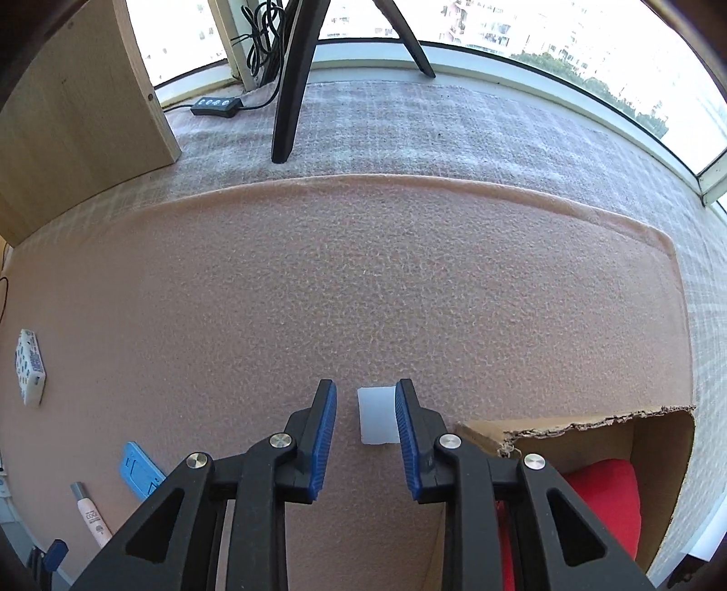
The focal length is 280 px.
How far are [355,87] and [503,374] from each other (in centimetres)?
27.4

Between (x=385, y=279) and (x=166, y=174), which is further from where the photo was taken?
(x=166, y=174)

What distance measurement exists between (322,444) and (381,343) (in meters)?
0.07

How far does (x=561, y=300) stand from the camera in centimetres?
15.3

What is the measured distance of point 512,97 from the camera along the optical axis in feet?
0.68

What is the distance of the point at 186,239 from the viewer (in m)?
0.16

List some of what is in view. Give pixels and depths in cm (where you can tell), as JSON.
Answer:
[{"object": "cable remote", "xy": [216, 106]}, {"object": "small white block", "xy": [376, 420], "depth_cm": 13.5}, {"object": "open cardboard box", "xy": [567, 428], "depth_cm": 8.1}]

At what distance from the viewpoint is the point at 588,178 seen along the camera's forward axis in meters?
0.18

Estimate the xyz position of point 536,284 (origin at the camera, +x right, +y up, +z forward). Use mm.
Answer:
(111, 20, 156)

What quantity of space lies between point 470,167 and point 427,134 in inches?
1.80

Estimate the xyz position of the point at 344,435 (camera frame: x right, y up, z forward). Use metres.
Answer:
(-0.011, -0.063, 0.138)

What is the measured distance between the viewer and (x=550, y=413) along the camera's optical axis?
138 mm

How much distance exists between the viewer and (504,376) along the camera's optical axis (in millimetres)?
143

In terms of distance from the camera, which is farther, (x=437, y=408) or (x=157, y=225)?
(x=157, y=225)

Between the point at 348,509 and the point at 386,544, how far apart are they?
1.33 inches

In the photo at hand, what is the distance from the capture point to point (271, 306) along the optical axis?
0.15 meters

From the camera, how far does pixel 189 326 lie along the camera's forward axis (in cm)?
15.0
